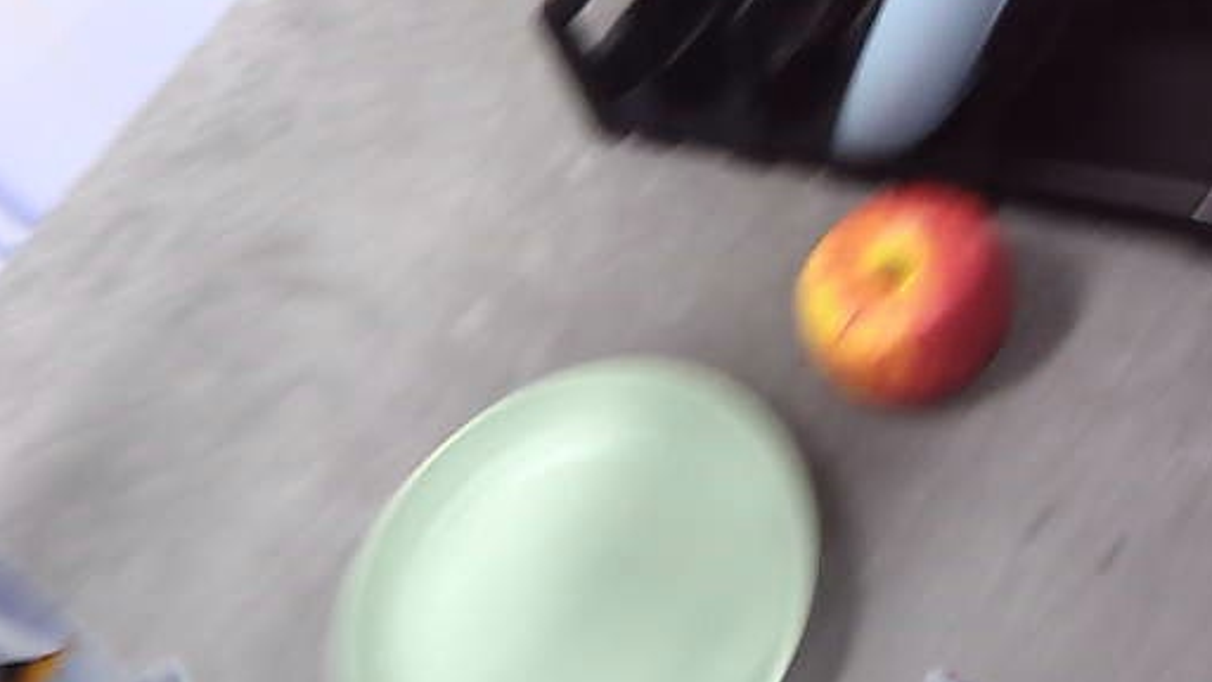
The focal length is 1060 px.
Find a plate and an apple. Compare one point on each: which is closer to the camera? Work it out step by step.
Plate: at (581, 607), depth ≈ 43.1 cm
Apple: at (905, 292), depth ≈ 36.4 cm
Comparison: 36.4 < 43.1
Answer: apple
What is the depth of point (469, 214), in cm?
58.6
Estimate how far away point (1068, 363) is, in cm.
39.1
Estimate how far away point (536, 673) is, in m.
0.424
